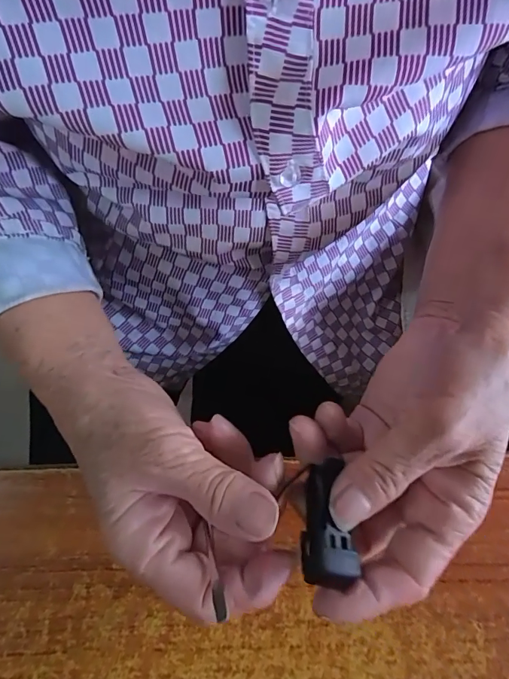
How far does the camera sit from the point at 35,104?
0.17 meters

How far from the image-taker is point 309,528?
18.1 cm

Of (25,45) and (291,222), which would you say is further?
(291,222)

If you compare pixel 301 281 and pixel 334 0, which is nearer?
pixel 334 0

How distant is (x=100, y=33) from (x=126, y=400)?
0.496 ft

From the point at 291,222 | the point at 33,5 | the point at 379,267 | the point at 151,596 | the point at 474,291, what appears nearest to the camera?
the point at 33,5

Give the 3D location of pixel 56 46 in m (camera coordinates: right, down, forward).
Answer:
(-0.079, -0.117, 0.167)

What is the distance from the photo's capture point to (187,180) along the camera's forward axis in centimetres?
21.6

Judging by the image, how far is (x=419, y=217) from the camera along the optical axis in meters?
0.37

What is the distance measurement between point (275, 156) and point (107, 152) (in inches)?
3.76

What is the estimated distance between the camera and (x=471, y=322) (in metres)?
0.20

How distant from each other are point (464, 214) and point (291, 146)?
0.397 ft

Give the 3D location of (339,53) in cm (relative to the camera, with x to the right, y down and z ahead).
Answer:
(3.5, -11.7, 17.2)

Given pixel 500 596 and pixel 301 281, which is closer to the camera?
pixel 500 596

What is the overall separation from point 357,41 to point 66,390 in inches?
7.73

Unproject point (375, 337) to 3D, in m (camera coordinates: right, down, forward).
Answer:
(0.117, -0.002, 0.406)

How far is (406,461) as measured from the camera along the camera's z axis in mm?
169

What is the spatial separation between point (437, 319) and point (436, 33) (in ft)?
0.40

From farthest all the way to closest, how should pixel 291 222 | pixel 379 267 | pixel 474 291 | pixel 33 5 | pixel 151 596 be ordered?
pixel 379 267 → pixel 291 222 → pixel 151 596 → pixel 474 291 → pixel 33 5

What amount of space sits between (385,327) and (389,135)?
0.22 meters

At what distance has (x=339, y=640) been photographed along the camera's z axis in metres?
0.23

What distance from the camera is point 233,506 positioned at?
0.17m

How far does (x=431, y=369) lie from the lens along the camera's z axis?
18.3 cm
